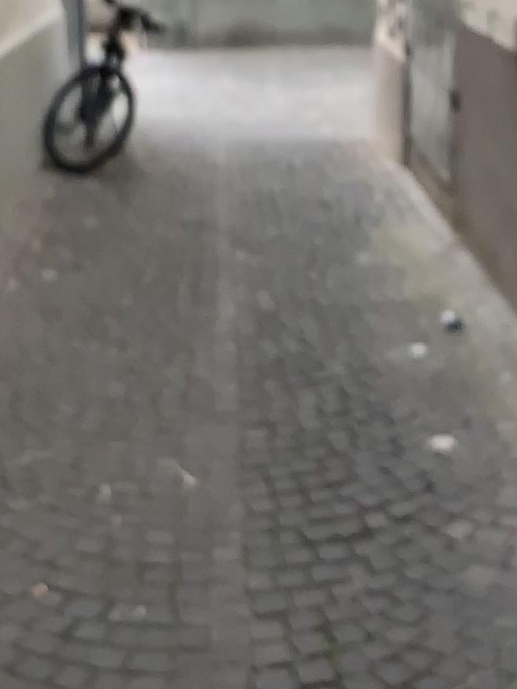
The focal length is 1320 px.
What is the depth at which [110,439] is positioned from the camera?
3.76m

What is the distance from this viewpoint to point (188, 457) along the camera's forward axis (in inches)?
144

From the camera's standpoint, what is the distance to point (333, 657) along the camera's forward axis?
8.88ft

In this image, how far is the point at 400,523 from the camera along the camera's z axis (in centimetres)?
324

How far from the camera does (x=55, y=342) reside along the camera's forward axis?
4.48 metres

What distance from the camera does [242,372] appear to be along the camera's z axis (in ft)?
13.9

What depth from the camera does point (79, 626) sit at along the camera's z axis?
9.27ft

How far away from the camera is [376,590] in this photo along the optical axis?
2.94 meters

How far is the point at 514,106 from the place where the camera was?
179 inches
